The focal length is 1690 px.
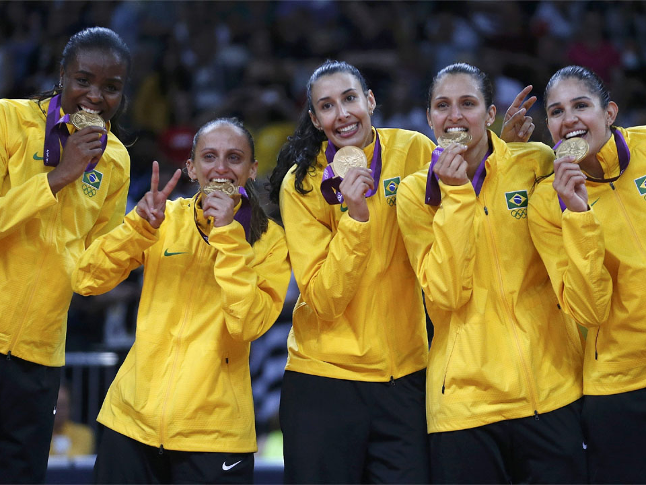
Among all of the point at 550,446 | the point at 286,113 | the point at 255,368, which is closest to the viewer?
the point at 550,446

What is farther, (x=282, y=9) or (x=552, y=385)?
(x=282, y=9)

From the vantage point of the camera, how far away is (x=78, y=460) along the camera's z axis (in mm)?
9984

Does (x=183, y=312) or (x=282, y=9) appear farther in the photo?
(x=282, y=9)

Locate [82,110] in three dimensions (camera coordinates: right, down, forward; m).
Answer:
(-1.12, -0.61, 7.86)

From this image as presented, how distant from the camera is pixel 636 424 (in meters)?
6.85

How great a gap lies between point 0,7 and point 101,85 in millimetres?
11780

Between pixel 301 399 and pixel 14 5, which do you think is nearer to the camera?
pixel 301 399

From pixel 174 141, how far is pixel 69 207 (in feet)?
28.4

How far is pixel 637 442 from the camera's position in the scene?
6.84 meters

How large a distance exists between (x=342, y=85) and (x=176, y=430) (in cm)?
180

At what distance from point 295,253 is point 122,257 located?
78 cm

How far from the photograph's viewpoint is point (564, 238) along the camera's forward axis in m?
6.77

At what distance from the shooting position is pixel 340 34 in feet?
58.2

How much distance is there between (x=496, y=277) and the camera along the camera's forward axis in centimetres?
701

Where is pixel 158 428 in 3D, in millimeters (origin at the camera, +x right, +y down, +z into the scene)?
(-694, 785, 7132)

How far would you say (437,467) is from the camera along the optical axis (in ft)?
22.6

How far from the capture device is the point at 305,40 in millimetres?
17847

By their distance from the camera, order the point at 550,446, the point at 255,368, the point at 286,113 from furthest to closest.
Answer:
the point at 286,113 > the point at 255,368 > the point at 550,446

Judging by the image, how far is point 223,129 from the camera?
26.1 feet

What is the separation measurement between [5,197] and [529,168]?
231 centimetres

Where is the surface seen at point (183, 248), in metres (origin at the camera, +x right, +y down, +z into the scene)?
(-0.64, 0.03, 7.79)

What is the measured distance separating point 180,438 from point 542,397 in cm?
154
